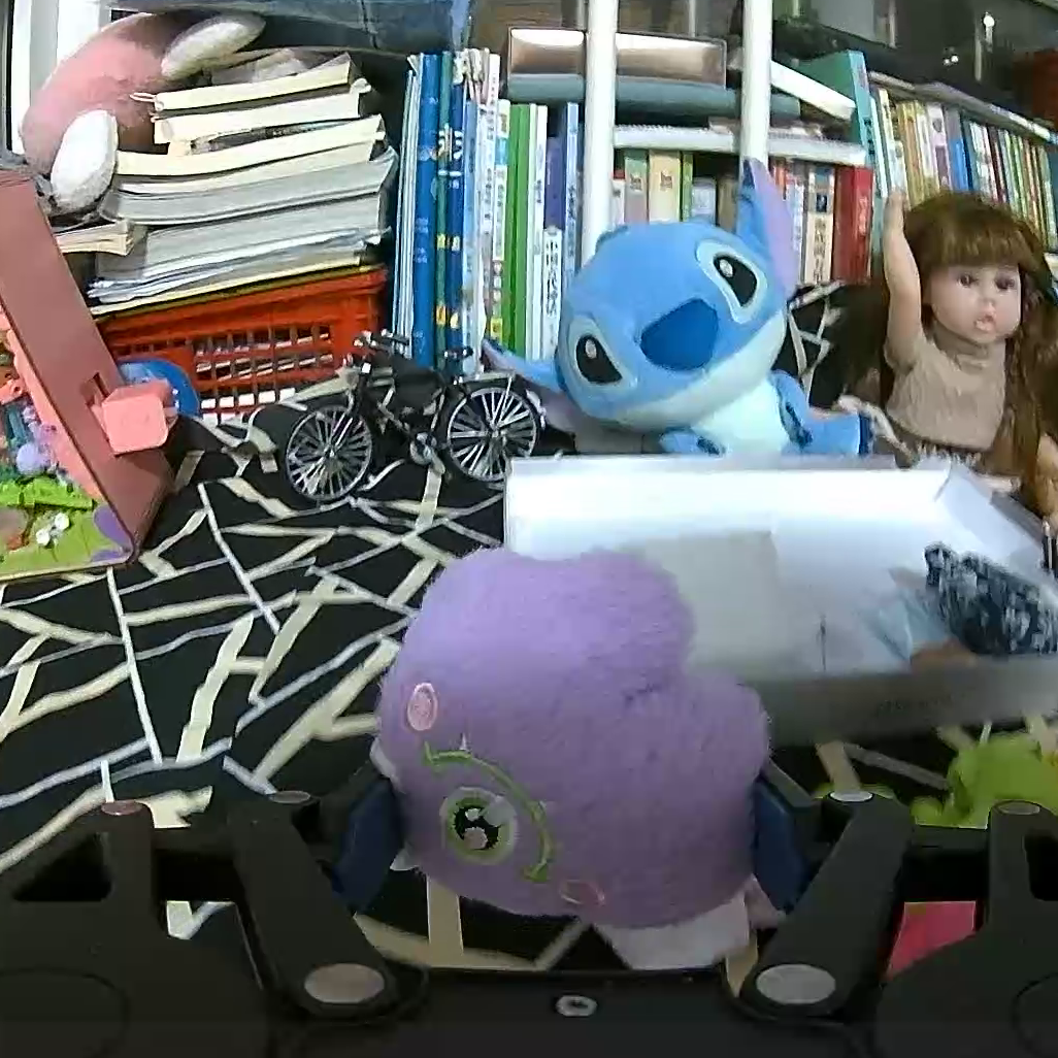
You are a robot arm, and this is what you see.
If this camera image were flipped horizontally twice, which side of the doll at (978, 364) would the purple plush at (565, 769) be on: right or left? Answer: left
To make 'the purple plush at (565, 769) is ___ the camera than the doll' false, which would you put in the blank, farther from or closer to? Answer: farther from
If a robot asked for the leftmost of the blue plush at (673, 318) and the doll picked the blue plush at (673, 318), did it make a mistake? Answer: no
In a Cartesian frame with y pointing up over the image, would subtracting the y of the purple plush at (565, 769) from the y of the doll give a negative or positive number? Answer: positive
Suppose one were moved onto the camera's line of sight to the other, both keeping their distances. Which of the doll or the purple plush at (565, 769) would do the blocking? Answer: the purple plush
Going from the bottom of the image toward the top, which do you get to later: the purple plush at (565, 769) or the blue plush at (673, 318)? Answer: the blue plush
